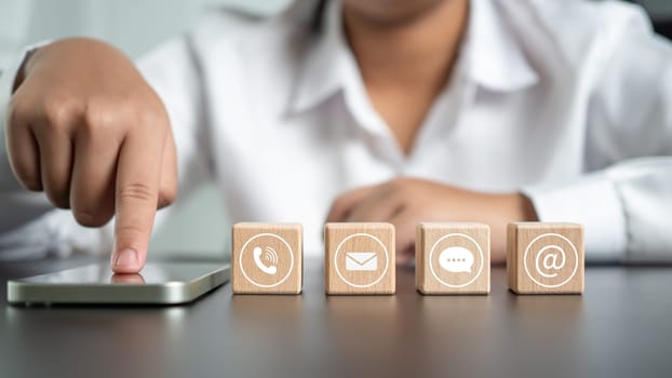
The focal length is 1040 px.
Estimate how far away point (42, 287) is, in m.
0.40
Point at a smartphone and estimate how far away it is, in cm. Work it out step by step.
Location: (121, 284)
Edges: (9, 291), (229, 275)
Size in pixels = sqrt((229 - 9)^2 + (291 - 275)^2) = 221 px
Real size: about 8.5 cm
Depth = focal length * real size / size in pixels = 1040 * 8.5 / 221 = 40.0 cm
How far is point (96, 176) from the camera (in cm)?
47.2
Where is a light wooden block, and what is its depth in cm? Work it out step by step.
Location: (546, 258)
Edges: (507, 250), (582, 266)
Size in pixels = sqrt((582 - 507)^2 + (266 - 250)^2) = 77 px
Real size: about 3.3 cm
Depth = focal length * real size / size in pixels = 1040 * 3.3 / 77 = 44.6 cm
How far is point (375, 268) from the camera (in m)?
0.44
